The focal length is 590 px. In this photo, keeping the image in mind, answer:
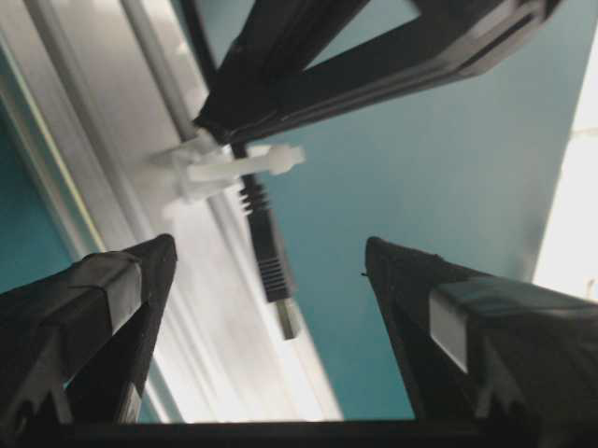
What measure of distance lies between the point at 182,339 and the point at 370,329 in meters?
0.120

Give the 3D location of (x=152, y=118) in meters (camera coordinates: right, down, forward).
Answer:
(-0.043, -0.033, 0.190)

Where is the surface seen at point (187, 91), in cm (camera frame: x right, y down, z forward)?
(-3.3, -4.4, 19.8)

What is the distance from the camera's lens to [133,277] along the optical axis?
0.128 m

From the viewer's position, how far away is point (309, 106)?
0.146m

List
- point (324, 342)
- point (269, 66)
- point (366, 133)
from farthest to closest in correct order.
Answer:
point (366, 133) → point (324, 342) → point (269, 66)

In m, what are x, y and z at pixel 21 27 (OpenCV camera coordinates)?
(-0.075, -0.055, 0.167)

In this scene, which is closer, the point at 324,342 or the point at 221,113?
the point at 221,113

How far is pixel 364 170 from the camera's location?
0.293 m

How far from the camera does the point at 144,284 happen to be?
138 millimetres

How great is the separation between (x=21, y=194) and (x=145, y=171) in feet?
0.131

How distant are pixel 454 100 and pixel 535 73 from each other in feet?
0.346

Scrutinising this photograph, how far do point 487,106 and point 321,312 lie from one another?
186mm

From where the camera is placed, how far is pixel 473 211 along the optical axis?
0.350 m

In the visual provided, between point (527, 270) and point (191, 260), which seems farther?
point (527, 270)

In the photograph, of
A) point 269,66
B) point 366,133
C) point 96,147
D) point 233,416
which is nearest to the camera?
point 269,66

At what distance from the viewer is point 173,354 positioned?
7.53 inches

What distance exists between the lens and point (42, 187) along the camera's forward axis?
186 millimetres

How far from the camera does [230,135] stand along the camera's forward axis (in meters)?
0.165

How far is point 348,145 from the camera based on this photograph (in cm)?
28.6

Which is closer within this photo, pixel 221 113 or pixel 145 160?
pixel 221 113

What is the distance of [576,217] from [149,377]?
1.168ft
